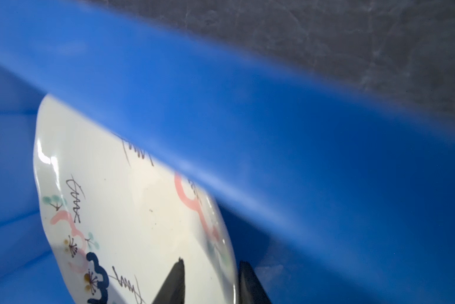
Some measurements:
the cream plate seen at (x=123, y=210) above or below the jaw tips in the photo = above
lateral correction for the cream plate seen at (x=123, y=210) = left
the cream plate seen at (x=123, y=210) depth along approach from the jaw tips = 2 inches
